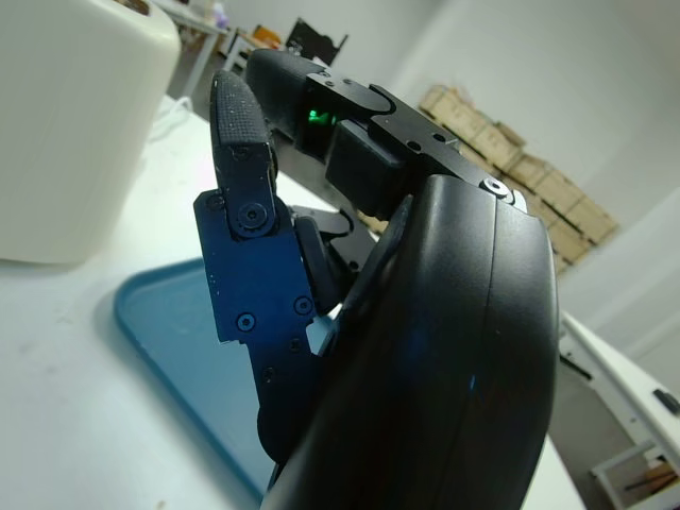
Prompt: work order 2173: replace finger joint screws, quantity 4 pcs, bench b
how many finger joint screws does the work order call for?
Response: the work order calls for 4 pcs.

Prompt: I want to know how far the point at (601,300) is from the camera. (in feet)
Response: Maybe 10.0 ft.

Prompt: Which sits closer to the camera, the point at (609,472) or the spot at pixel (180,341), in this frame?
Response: The spot at pixel (180,341) is closest.

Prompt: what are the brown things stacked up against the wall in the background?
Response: cardboard boxes

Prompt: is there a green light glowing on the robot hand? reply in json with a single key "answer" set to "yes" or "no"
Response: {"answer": "yes"}

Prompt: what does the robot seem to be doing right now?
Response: it seems to be holding its black hand over a white table, though the exact task isn't clear.

